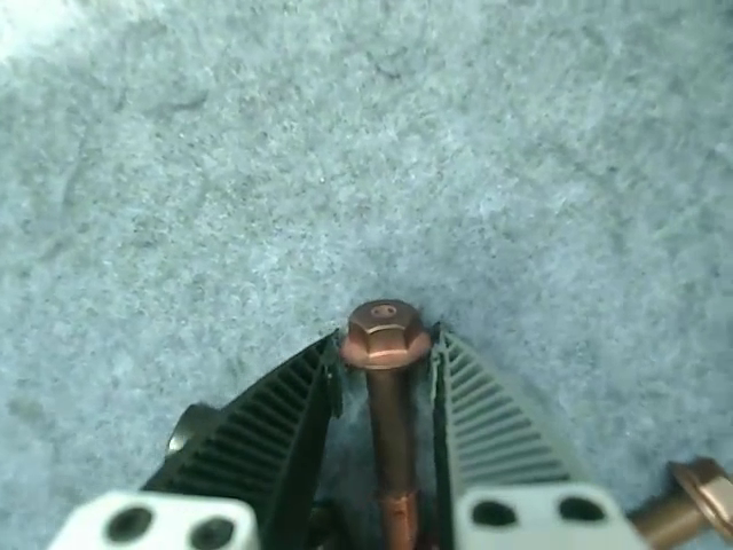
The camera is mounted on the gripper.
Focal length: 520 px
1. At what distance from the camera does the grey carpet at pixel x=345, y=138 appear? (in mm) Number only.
111
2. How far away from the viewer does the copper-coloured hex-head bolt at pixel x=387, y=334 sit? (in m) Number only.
0.105
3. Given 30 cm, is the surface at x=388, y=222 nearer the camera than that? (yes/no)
Yes
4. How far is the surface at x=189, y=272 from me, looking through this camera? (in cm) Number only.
12.0
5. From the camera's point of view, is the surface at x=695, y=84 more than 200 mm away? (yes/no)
No
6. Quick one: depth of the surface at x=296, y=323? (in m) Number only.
0.123
